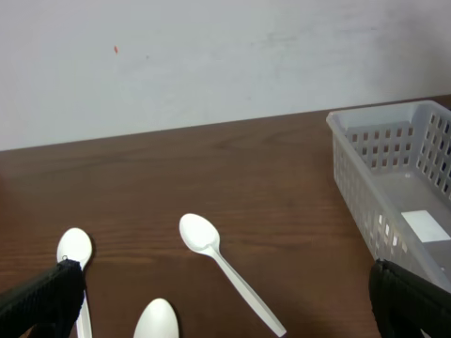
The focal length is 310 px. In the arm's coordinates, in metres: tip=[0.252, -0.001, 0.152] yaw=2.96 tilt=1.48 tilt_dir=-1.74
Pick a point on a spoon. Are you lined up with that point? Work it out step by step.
Spoon: pixel (200, 236)
Where the gripper would land if lowered straight down: below the picture
Offset right in the picture: about -0.043 m
Offset up in the picture: about 0.181 m
Picture right, in the arm's axes = (cos(yaw), sin(yaw)) = (cos(2.96), sin(2.96)) = (-0.984, 0.181)
Picture up, in the arm's axes = (-sin(yaw), cos(yaw)) = (-0.181, -0.984)
Move = offset right * picture right + offset up * picture up = -0.043 * (-0.984, 0.181) + 0.181 * (-0.181, -0.984) = (0.010, -0.186) m
Goal = tip + move = (0.252, -0.001) + (0.010, -0.186) = (0.262, -0.187) m
Length of the move = sqrt(0.010^2 + (-0.186)^2) = 0.186 m
Lined up (within 0.02 m)? 0.186 >= 0.02, so no
